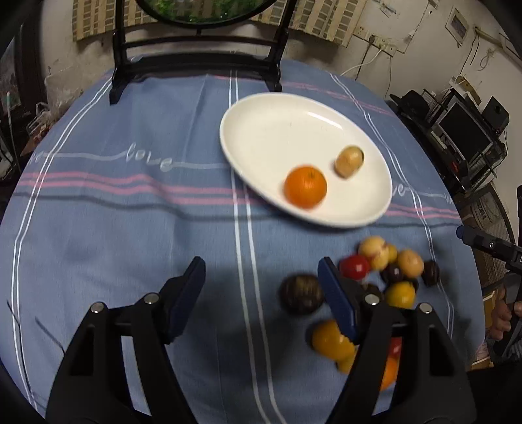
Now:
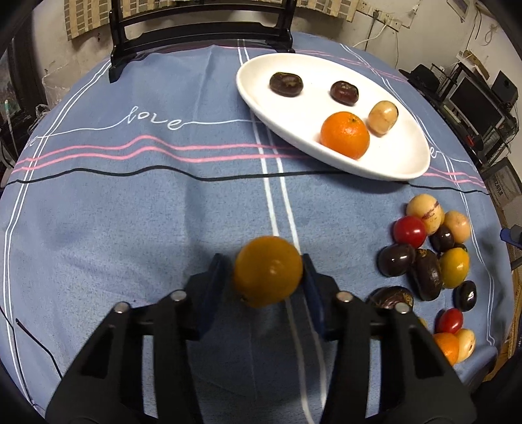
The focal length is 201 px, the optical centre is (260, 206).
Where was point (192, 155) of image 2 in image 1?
[180, 197]
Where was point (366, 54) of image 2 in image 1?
[356, 84]
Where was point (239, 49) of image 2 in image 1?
[230, 80]
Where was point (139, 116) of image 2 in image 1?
[137, 155]
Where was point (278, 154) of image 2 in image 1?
[248, 200]
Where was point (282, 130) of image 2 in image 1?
[250, 185]
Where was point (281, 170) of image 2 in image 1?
[249, 215]
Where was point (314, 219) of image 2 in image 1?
[271, 257]
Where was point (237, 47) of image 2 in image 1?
[229, 78]
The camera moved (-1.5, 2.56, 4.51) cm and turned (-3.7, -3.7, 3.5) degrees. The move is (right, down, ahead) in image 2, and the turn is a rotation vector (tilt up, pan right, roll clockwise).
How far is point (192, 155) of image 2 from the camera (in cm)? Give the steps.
Match in image 1: (180, 197)
Lens distortion: too large to triangulate
Depth ≈ 16.1 cm
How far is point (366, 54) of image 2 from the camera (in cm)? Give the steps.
Match in image 1: (356, 84)
Lens distortion: too large to triangulate
Depth ≈ 43.3 cm
